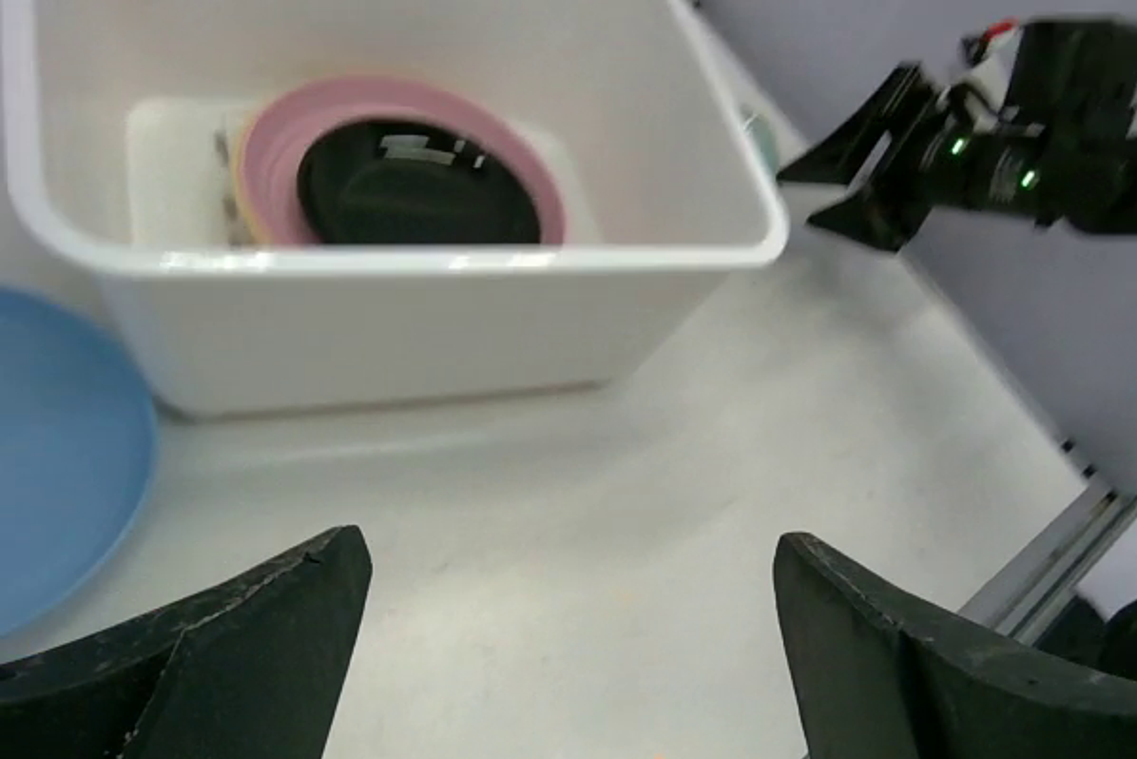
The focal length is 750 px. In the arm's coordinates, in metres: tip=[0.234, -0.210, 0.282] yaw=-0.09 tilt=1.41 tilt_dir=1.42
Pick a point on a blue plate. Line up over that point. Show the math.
Blue plate: pixel (57, 457)
Where the gripper would land: (394, 746)
Error right in the picture ≈ -0.186 m
Error up in the picture ≈ 0.126 m
Picture right, in the arm's axes = (cos(yaw), sin(yaw)) = (cos(-0.09), sin(-0.09)) = (0.996, -0.090)
Picture up, in the arm's axes = (-sin(yaw), cos(yaw)) = (0.090, 0.996)
Move = error right · picture right + error up · picture up = -0.186 · (0.996, -0.090) + 0.126 · (0.090, 0.996) = (-0.174, 0.142) m
Target = tip + move = (0.234, -0.210) + (-0.174, 0.142) = (0.060, -0.068) m
Distance to move = √((-0.174)² + 0.142²) = 0.225 m
Lined up before the move (within 0.02 m)? 0.225 ≥ 0.02, so no
